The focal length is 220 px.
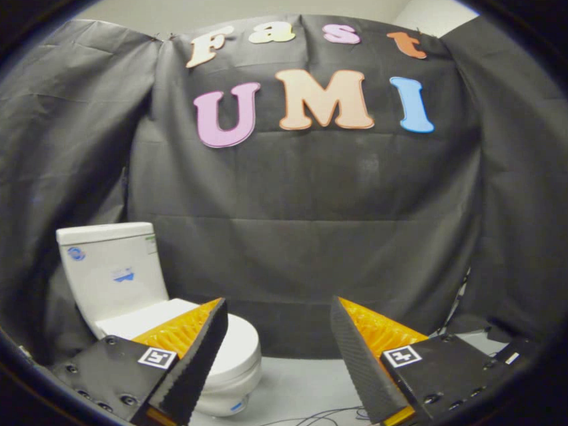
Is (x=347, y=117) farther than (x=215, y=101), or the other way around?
(x=215, y=101)

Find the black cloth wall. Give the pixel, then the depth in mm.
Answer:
(306, 236), 752 mm

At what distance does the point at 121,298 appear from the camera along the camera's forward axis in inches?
18.90

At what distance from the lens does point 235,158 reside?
0.772 m

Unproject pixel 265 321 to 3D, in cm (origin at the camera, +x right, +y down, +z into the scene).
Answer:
(-7.5, 49.9, 77.7)

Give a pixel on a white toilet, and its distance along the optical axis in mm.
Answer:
(145, 302), 571 mm

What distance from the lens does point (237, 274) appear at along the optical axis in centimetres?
78.8

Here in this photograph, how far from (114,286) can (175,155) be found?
0.623 metres

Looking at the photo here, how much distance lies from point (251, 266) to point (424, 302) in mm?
716

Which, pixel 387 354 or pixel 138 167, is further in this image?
pixel 138 167

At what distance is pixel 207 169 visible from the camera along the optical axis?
0.792m

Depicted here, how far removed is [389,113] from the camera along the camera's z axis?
65.5 cm

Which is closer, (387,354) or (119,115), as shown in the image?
(387,354)

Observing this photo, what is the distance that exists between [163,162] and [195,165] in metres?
0.158

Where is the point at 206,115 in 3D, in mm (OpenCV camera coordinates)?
(-313, -458, 768)

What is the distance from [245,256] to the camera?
2.573ft

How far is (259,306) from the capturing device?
2.551 feet

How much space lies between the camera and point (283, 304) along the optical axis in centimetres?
76.5

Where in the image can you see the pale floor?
(299,386)

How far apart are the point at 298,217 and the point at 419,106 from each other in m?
0.694
